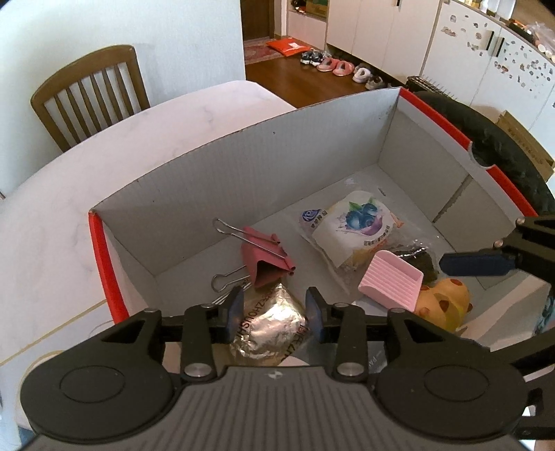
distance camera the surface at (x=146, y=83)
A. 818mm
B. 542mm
A
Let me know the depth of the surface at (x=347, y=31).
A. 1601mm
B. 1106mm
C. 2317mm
A
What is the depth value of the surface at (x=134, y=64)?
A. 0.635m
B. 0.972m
A
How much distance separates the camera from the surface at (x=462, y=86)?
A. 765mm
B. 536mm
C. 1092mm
C
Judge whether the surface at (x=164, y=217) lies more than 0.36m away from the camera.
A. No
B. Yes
A
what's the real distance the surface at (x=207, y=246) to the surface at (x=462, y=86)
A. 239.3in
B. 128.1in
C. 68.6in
C
